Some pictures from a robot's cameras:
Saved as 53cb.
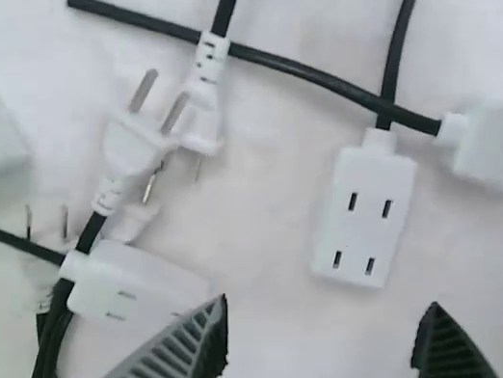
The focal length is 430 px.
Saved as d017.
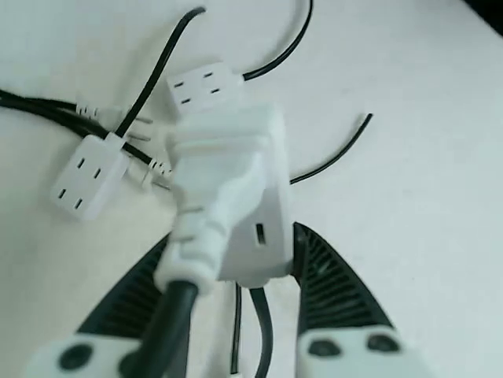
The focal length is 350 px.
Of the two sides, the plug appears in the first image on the right.
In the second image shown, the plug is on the left.
